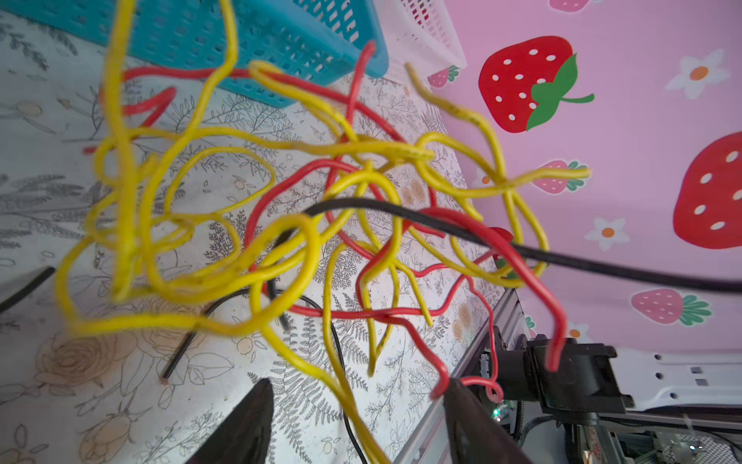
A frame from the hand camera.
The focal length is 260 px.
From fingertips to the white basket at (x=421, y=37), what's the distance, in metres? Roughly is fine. The white basket at (x=421, y=37) is 0.36 m away.
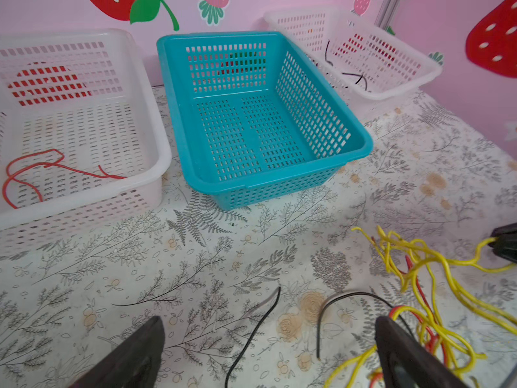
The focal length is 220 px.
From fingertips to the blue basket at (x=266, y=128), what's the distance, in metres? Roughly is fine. The blue basket at (x=266, y=128) is 0.41 m away.
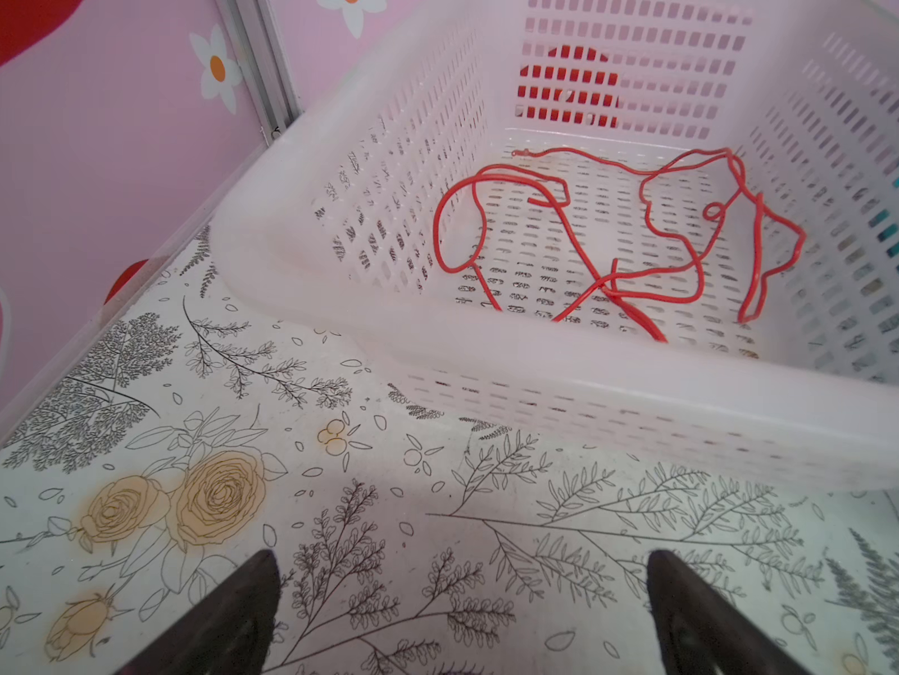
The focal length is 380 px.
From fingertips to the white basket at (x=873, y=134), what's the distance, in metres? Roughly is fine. The white basket at (x=873, y=134) is 0.28 m away.
